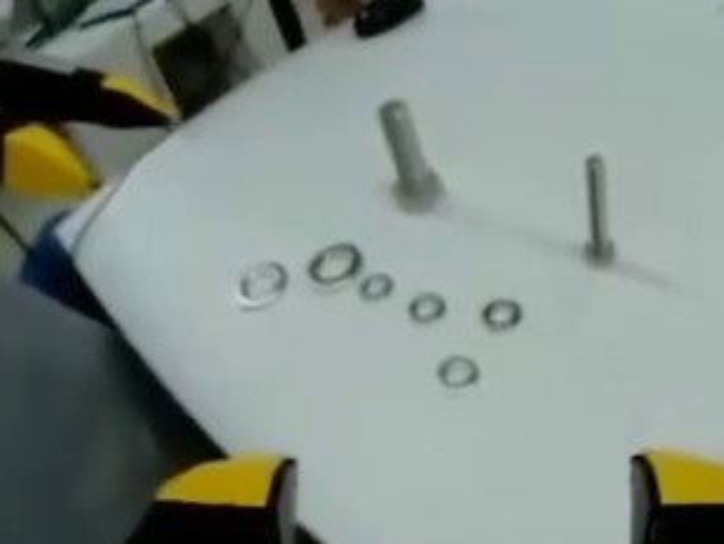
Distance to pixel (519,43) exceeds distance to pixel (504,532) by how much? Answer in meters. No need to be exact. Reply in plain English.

Pixel (519,43) is farther by 0.30 meters.

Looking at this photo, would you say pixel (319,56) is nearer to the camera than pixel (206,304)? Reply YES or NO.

NO.

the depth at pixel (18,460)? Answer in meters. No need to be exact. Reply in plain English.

0.21 meters from the camera.

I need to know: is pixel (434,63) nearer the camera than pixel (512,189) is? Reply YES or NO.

NO.

